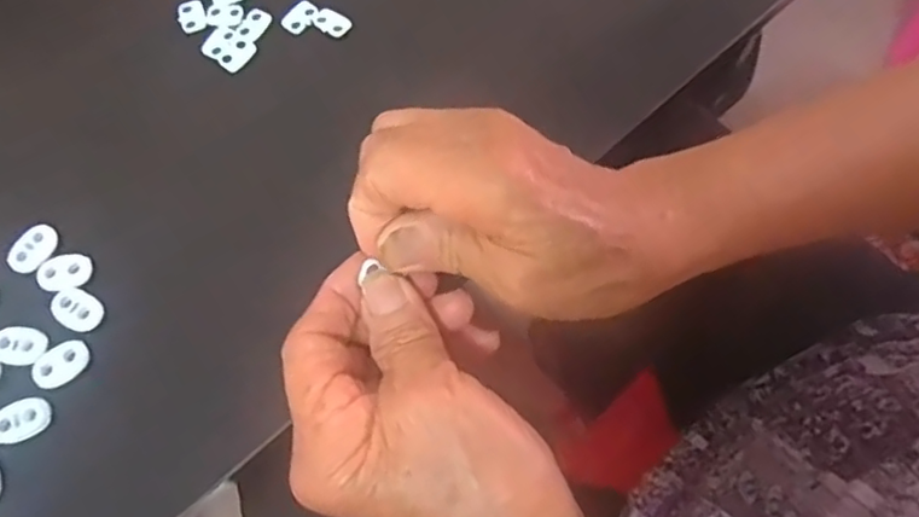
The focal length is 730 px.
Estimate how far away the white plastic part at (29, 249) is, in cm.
32.0
